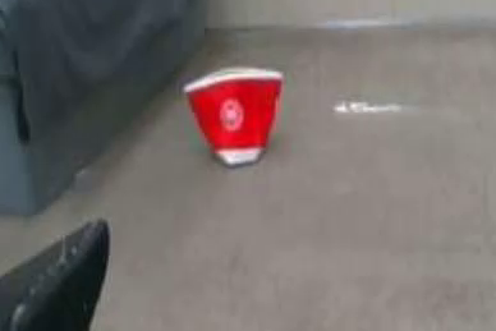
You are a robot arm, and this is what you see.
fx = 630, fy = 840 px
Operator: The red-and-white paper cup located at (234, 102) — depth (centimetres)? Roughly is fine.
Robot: The distance from the camera to the red-and-white paper cup located at (234, 102) is 97 cm.
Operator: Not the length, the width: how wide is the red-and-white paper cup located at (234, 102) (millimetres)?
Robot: The true width of the red-and-white paper cup located at (234, 102) is 126 mm.
